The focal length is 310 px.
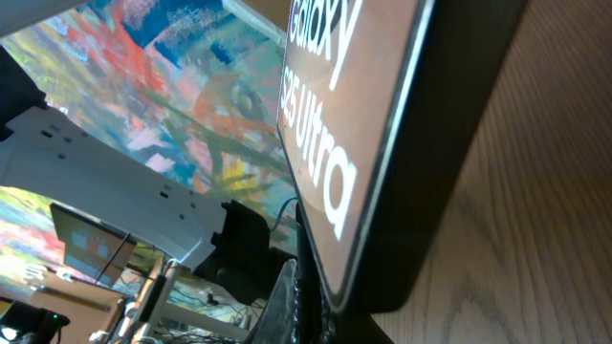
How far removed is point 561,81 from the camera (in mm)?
262

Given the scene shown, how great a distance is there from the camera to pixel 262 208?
1394 mm

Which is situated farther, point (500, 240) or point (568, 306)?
point (500, 240)

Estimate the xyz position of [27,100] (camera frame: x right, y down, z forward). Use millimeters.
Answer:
(-225, -57, 250)

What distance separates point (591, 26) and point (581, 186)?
0.153m

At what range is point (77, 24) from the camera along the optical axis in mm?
851

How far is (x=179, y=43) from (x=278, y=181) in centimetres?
59.2

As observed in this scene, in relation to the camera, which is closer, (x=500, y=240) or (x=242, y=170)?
(x=500, y=240)

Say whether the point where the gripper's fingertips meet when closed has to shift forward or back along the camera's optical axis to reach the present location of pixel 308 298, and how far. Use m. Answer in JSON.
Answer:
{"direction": "back", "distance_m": 0.025}

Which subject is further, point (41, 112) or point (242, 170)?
point (242, 170)

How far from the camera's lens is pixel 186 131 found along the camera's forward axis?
1102 mm

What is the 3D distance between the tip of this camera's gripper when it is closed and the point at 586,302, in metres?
0.194

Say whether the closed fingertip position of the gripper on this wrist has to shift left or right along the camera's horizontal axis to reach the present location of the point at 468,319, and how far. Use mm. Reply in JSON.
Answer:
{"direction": "right", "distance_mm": 126}

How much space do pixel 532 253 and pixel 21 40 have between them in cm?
131.4

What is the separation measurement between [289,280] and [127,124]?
124.4 centimetres

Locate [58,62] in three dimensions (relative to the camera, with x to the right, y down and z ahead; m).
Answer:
(-0.767, -0.340, 0.964)

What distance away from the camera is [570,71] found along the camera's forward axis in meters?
0.259

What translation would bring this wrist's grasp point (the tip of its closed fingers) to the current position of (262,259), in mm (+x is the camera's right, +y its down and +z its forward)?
(-46, 67, 260)

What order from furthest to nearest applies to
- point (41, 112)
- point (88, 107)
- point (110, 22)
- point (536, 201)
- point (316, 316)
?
1. point (88, 107)
2. point (110, 22)
3. point (41, 112)
4. point (536, 201)
5. point (316, 316)

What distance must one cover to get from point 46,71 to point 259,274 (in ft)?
3.650

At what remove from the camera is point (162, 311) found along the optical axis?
129.5 centimetres

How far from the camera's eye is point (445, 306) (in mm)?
255

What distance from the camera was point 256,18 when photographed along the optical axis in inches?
29.65

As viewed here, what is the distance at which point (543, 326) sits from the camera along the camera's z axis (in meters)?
0.194

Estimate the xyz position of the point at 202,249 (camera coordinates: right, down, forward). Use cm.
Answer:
(-10.1, 7.9, 30.9)

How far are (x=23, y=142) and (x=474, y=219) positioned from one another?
0.373 m

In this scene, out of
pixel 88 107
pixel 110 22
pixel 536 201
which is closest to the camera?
pixel 536 201
